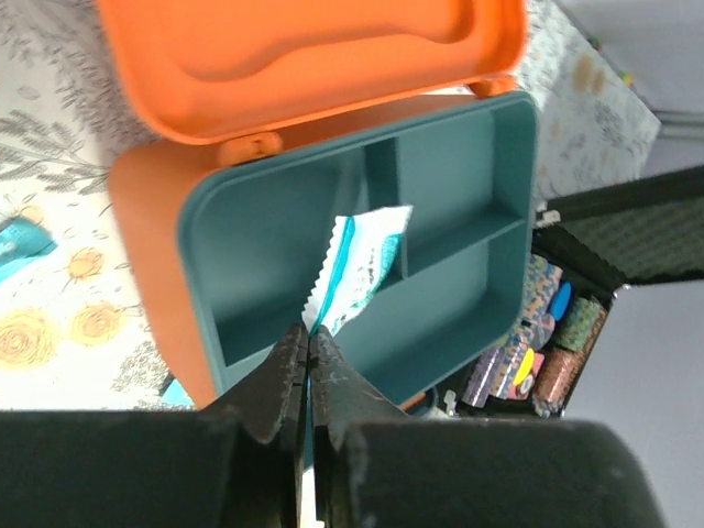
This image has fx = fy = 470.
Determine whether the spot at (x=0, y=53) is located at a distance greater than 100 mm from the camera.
Yes
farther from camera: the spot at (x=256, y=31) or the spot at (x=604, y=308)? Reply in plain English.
The spot at (x=604, y=308), by depth.
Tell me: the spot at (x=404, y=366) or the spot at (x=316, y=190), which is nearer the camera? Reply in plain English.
Looks like the spot at (x=316, y=190).
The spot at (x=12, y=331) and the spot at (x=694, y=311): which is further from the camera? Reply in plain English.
The spot at (x=694, y=311) is farther.
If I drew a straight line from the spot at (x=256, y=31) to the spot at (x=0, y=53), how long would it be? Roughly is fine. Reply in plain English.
I get 125 mm.
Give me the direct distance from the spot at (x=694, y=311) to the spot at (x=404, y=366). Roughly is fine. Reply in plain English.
564 mm or so.
